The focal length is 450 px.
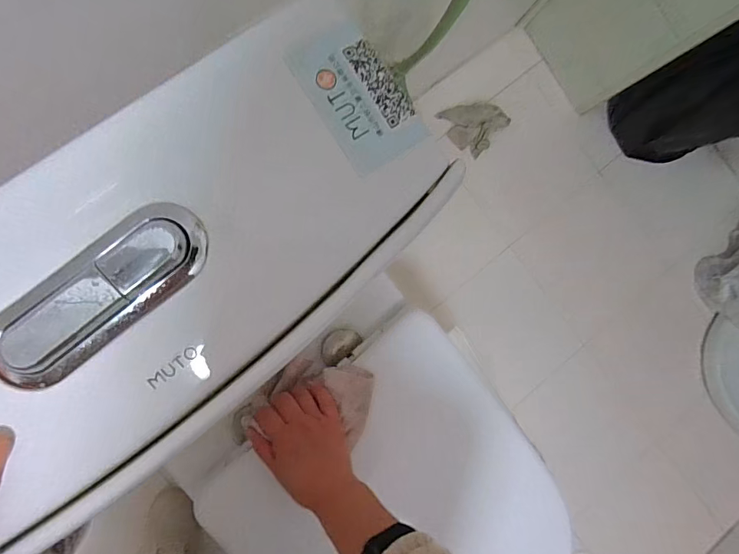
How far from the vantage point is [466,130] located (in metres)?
1.020

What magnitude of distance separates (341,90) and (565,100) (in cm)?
102.0

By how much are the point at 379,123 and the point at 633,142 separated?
1.071 metres

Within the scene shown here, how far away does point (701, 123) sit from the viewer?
36.82 inches

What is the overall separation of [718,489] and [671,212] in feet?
2.281

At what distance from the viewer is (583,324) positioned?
3.525 feet

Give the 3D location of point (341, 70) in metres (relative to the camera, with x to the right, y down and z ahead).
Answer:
(-0.015, -0.103, 0.223)

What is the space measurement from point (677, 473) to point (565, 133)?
87.3 centimetres

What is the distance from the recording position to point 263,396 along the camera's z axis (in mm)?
541

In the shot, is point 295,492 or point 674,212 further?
point 674,212

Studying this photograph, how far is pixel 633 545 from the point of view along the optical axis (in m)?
1.083

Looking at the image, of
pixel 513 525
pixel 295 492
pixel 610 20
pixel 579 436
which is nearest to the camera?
pixel 295 492

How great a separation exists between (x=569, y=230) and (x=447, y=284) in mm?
296

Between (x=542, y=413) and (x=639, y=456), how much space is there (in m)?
0.261

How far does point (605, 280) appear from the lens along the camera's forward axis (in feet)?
3.447

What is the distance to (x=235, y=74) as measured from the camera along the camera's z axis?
0.695 feet

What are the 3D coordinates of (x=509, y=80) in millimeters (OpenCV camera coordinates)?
(344, -487, 1114)

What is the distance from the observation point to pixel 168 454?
0.205 metres

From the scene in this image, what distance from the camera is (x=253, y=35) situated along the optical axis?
0.703 ft

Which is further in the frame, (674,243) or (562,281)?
(674,243)

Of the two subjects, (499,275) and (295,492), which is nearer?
(295,492)

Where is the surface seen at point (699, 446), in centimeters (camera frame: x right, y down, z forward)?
(81.0, 41.6, 112.1)

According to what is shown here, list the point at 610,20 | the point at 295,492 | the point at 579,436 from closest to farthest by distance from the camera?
the point at 295,492
the point at 610,20
the point at 579,436
